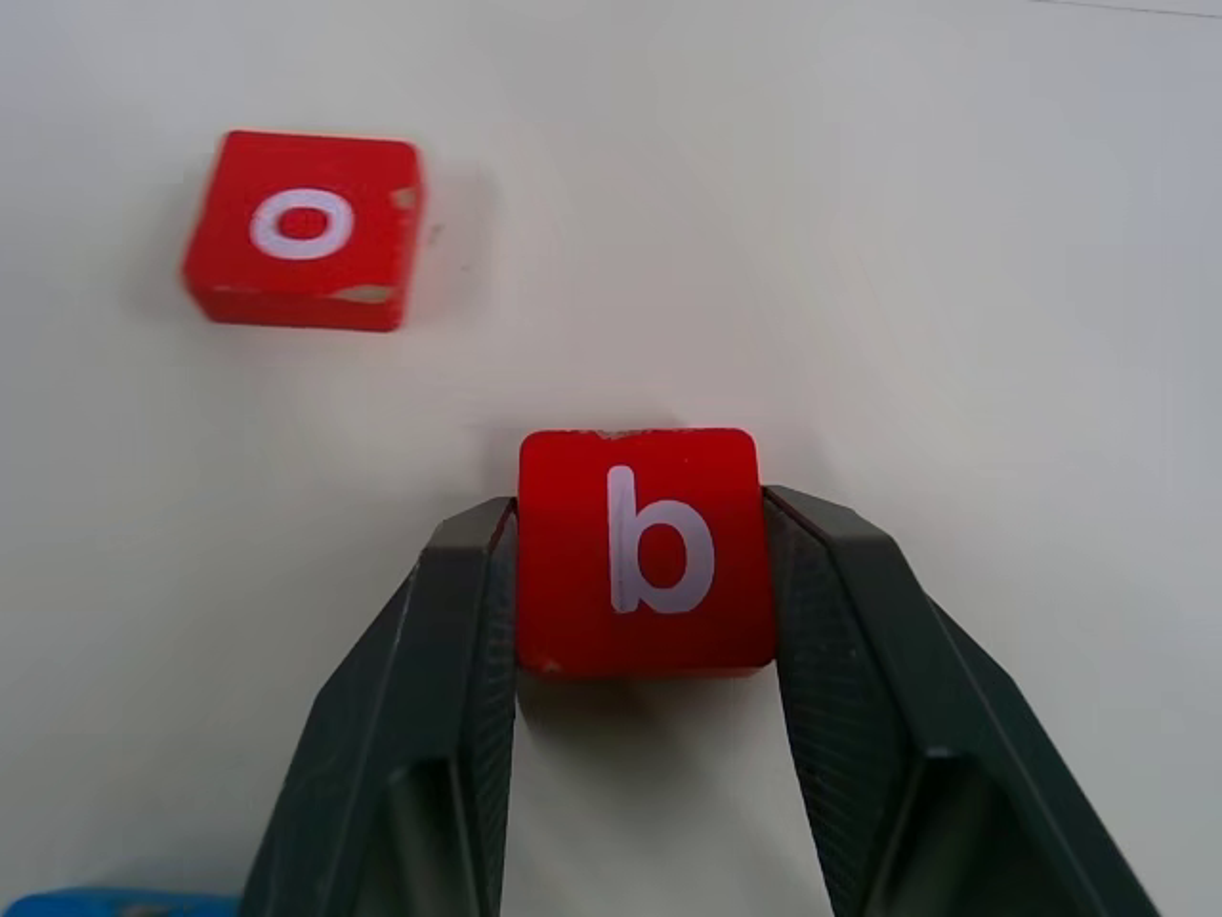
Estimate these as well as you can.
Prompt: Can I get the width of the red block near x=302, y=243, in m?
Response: It's about 0.031 meters across.

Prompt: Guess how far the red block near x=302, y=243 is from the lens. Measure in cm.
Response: Somewhere near 11.2 centimeters.

